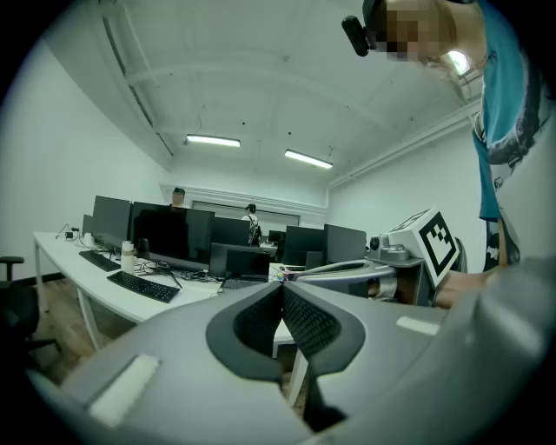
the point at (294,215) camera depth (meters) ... 4.37
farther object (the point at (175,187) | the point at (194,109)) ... point at (175,187)
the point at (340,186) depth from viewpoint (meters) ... 3.69
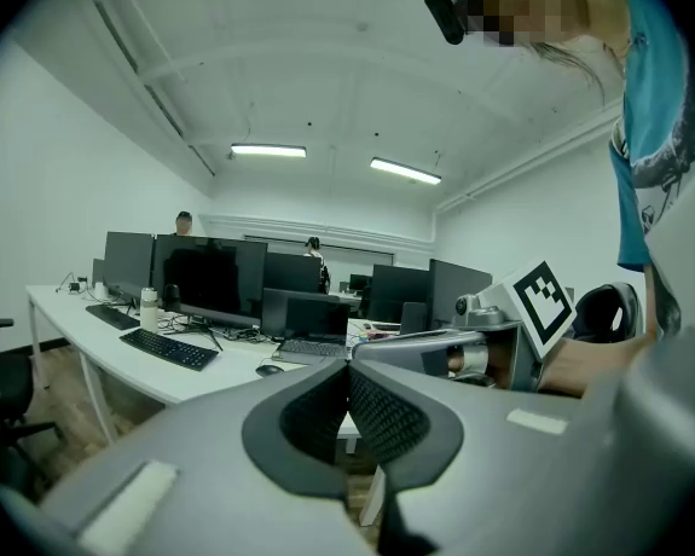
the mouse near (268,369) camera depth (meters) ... 0.55
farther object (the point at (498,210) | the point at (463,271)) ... point at (498,210)
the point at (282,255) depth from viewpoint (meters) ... 1.07
